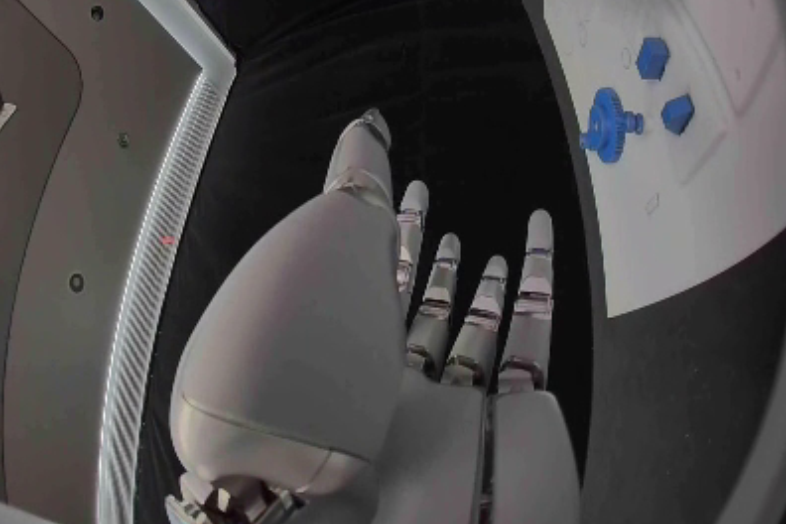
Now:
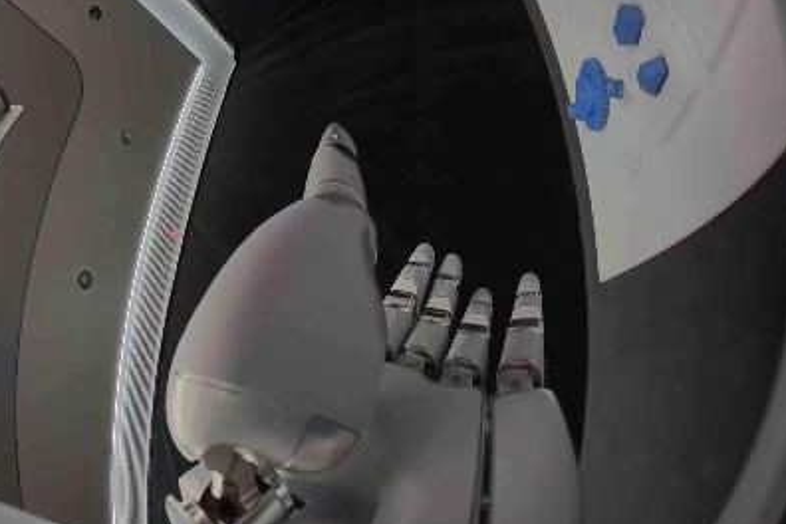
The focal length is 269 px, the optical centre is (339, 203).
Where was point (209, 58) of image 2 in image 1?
[210, 66]
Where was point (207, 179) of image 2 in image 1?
[204, 188]
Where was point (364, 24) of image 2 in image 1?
[367, 40]
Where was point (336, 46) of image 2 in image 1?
[338, 60]
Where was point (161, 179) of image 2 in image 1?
[157, 185]
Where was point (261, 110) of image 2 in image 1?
[260, 121]
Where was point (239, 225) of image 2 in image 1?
[234, 236]
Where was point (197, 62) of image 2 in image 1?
[198, 69]
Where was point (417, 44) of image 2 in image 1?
[420, 62]
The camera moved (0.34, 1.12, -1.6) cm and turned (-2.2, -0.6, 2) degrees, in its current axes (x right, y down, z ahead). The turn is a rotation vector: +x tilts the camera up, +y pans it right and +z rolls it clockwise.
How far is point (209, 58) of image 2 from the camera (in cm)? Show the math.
Match in image 1: (210, 66)
Lens distortion: too large to triangulate
Depth: about 166.5 cm
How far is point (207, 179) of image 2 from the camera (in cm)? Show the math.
Match in image 1: (204, 188)
Lens distortion: too large to triangulate
Depth: about 147.3 cm
